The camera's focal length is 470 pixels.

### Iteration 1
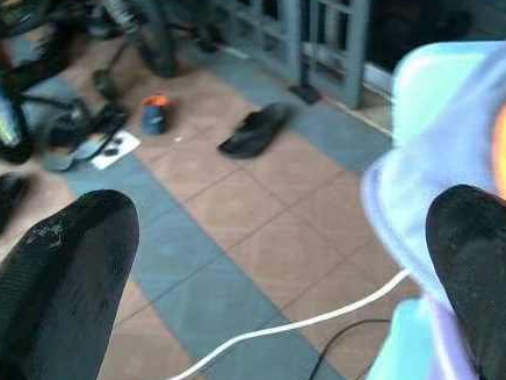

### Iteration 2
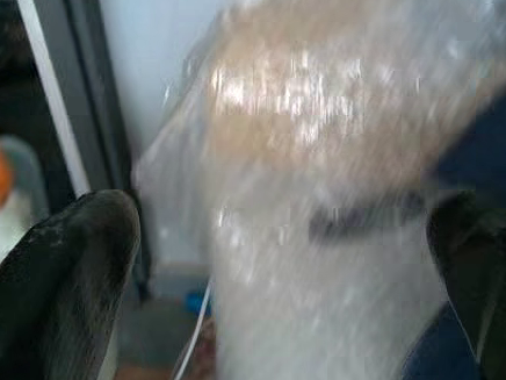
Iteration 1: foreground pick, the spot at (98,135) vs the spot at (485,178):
the spot at (485,178)
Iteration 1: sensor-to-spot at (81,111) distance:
1.3 metres
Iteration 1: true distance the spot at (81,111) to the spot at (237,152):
0.4 metres
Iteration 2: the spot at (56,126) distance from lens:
0.8 metres
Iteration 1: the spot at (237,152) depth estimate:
1.2 metres
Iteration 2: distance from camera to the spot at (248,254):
0.2 metres
